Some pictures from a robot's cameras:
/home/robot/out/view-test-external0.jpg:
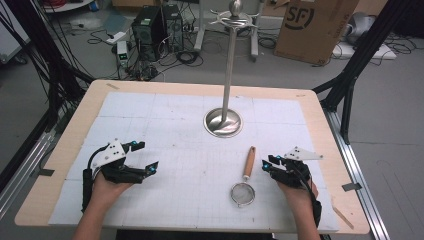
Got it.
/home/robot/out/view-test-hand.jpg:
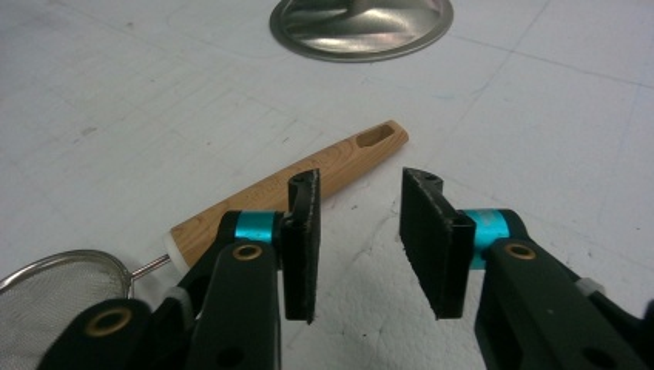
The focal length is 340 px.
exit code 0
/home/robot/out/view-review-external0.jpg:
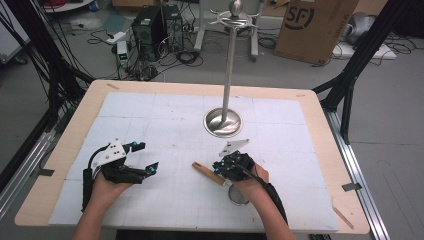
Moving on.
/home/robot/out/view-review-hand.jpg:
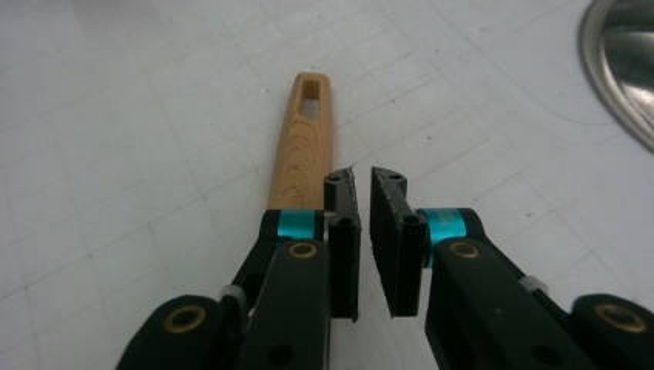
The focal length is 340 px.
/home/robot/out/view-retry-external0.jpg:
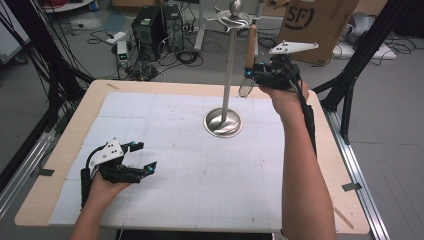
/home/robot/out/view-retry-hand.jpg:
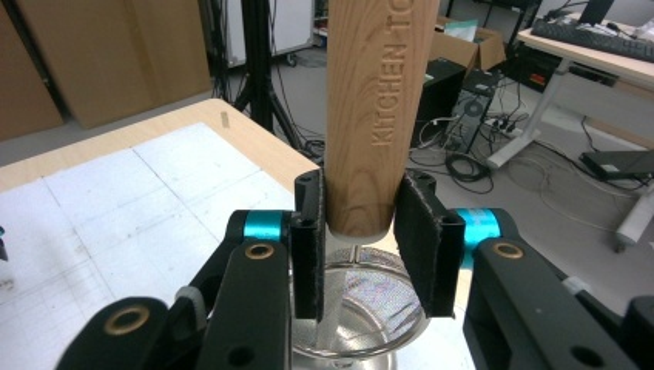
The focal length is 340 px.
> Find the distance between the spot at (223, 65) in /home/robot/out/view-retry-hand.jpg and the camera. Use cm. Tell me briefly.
Close to 125.7 cm.
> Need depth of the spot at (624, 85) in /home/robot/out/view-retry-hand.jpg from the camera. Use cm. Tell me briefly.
I'd estimate 150.3 cm.
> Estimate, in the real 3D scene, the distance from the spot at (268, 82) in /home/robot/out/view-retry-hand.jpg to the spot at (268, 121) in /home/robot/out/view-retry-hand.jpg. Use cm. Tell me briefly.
Just about 17.5 cm.
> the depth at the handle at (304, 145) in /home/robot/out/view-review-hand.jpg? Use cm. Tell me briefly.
12.9 cm.
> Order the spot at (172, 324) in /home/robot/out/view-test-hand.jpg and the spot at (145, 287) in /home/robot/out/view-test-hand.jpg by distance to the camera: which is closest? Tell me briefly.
The closer one is the spot at (172, 324) in /home/robot/out/view-test-hand.jpg.
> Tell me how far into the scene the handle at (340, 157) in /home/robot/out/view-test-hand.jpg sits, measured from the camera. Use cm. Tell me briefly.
Looks like 15.7 cm.
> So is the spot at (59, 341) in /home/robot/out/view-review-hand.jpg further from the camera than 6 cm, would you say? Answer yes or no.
yes
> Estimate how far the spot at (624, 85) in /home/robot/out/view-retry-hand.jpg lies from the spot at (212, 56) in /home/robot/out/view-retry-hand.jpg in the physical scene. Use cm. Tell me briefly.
approx 211.4 cm
